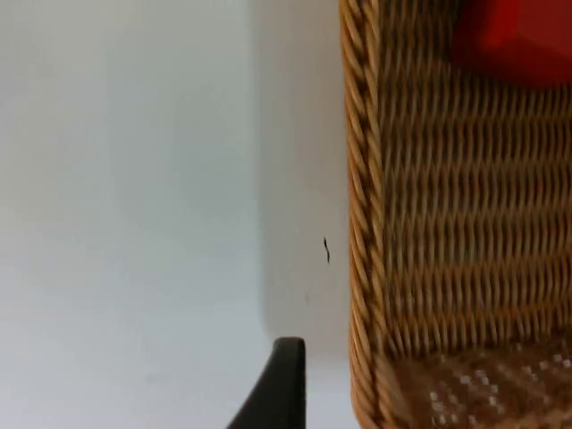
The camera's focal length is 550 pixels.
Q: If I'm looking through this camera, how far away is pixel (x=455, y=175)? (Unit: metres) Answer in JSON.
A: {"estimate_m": 0.281}
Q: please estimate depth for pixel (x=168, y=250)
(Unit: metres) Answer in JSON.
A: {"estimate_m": 0.270}
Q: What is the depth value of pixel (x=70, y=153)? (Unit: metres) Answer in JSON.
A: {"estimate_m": 0.257}
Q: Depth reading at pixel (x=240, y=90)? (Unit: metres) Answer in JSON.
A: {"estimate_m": 0.271}
